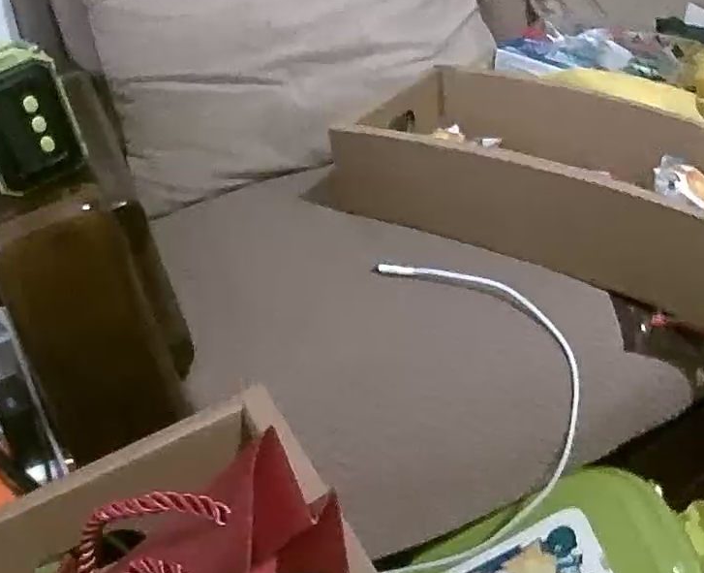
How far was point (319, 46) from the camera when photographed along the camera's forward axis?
658 mm

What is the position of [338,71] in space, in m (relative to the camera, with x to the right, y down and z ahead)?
(-0.005, -0.252, 0.667)

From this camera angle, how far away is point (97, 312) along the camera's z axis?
0.990 ft

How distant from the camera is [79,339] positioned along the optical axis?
303mm

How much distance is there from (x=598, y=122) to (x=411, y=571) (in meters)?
0.485

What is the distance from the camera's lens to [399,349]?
421 mm

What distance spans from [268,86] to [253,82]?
1.7 cm

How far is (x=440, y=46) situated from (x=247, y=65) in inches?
9.94

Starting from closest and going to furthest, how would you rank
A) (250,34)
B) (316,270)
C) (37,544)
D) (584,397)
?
(37,544), (584,397), (316,270), (250,34)

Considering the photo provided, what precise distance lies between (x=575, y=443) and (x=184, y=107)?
0.505 metres

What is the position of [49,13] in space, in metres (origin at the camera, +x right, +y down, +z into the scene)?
(-0.417, -0.446, 0.763)

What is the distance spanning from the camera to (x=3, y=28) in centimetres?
80.7

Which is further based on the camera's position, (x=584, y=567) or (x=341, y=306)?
(x=341, y=306)

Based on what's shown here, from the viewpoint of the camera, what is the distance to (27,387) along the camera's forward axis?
1.209 ft

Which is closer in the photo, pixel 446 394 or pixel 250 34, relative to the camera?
pixel 446 394

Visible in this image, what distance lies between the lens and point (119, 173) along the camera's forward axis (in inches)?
13.28

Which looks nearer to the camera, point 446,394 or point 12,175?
point 12,175

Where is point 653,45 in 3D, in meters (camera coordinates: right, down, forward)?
(0.387, -0.319, 0.639)

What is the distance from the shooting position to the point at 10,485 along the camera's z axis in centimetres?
38.5

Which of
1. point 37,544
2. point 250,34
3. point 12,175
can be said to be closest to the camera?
point 37,544

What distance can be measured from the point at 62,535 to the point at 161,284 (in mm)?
161

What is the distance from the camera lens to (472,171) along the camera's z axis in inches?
18.64

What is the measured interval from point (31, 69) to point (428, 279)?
323 millimetres
